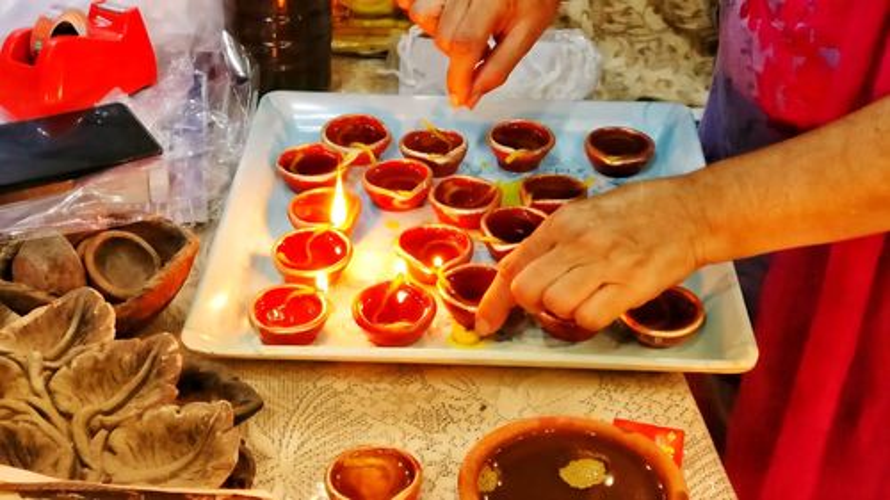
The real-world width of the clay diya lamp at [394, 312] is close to 0.058 m.
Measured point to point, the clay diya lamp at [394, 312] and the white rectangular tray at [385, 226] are 0.136 m apart.
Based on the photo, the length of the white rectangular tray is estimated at 0.389 m.
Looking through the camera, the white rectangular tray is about 1.247 m away.
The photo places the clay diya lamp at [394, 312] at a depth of 1.127 m.
